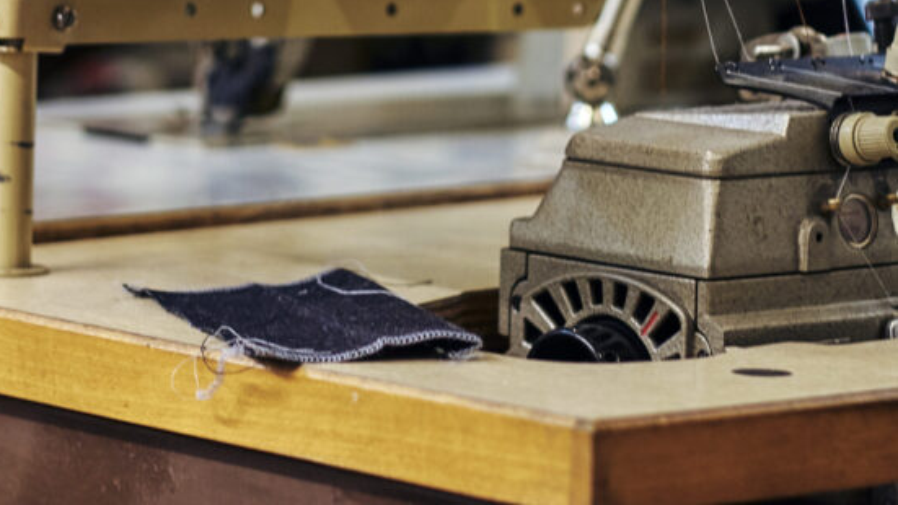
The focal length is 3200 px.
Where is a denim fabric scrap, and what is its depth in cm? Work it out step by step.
Position in the image: (316, 321)
Opposite edges: (124, 285), (479, 338)
Size in the image = √((479 − 124)² + (338 − 285)²) = 359 px
Physical size ≈ 19.6 cm
Depth = focal length × physical size / size in the image = 3200 × 19.6 / 359 = 174.7 cm
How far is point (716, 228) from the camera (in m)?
1.74
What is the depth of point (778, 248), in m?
1.78
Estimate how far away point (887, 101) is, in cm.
182.4
